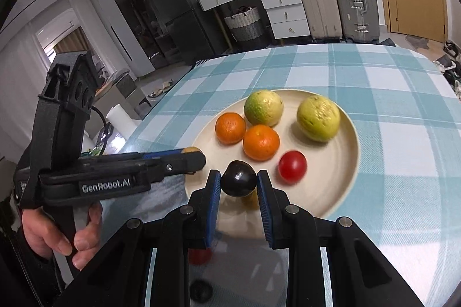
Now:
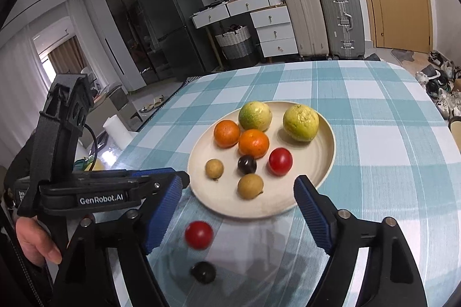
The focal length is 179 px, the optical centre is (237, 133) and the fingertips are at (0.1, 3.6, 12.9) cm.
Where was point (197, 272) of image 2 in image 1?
[192, 291]
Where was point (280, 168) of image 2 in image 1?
[292, 176]
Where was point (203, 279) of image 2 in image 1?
[199, 299]
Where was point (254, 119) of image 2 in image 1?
[262, 112]
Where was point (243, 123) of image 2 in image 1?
[250, 117]
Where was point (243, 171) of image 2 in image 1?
[247, 177]
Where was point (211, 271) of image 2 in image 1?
[208, 290]
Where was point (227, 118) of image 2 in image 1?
[232, 110]
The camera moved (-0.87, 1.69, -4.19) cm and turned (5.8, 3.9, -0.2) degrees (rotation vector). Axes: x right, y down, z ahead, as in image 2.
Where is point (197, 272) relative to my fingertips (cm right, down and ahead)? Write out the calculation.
Match in image 1: (192, 291)
Lens distortion: too large to triangulate
Estimated depth ≈ 13.4 cm
Right of the camera ≈ -4.0 cm
Down from the camera ≈ 13.9 cm
From the fingertips = (right, down, depth) − fingertips = (-4.0, 13.9, 13.4) − (0.1, 3.6, 12.9) = (-4.1, 10.3, 0.5) cm
Between the fingers? no
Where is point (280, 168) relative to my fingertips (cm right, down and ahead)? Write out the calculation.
Match in image 1: (292, 176)
Lens distortion: small
Without the rotation = (292, 176) rotated by (-5.8, -3.9, 0.2) degrees = (280, 195)
Parallax in y = 195 − 168 = 27 px
Pixels from centre = 195 − 133 = 62 px
Depth = (focal length × move down − pixels from centre × move ahead) / parallax = (179 × 1.69 − 62 × (-4.19)) / 27 = (302.51 − (-259.78)) / 27 = 562.29 / 27 = 20.8 cm
Right of the camera ≈ 5.1 cm
Down from the camera ≈ 4.3 cm
From the fingertips = (right, down, depth) − fingertips = (5.1, 4.3, 20.8) − (0.1, 3.6, 12.9) = (5.0, 0.7, 7.9) cm
Between the fingers? no
